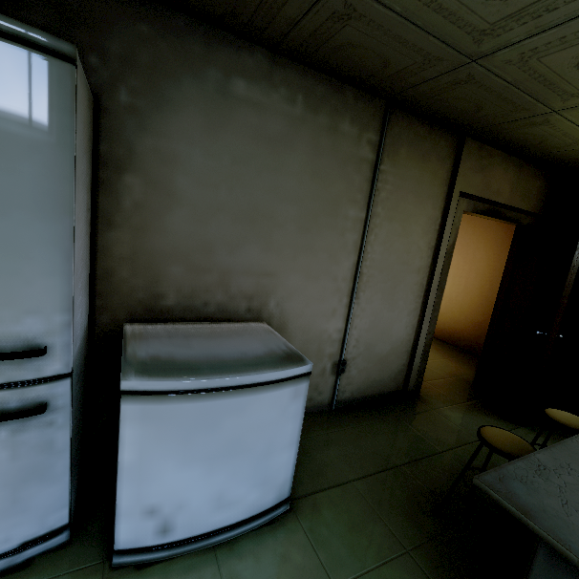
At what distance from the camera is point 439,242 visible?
3176 millimetres

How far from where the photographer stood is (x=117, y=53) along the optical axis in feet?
5.42

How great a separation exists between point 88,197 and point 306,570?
88.9 inches

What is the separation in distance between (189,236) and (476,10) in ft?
6.35

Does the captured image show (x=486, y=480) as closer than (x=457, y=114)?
Yes

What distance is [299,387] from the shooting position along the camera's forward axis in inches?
66.4

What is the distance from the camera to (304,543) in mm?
1703

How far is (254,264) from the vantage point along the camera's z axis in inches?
91.1

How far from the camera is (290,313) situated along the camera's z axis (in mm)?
2568

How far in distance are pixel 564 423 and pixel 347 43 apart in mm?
2868

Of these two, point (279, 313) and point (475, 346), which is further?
point (475, 346)

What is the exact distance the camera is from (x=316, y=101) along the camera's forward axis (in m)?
2.23

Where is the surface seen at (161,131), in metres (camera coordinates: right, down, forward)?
(-0.78, -0.96, 1.84)

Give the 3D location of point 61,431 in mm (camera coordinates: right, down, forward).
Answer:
(-1038, 646, 1383)

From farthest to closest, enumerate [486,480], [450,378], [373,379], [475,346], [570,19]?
[475,346], [450,378], [373,379], [570,19], [486,480]

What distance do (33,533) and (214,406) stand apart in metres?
1.01

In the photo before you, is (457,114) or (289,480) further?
(457,114)

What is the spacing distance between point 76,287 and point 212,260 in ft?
2.95

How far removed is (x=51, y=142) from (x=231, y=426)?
1411mm

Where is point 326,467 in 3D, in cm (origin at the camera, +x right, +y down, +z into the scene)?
(27, 131, 227)

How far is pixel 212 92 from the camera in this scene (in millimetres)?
1910

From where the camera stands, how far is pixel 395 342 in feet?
10.6

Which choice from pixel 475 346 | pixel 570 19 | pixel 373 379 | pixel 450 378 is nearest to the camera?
pixel 570 19
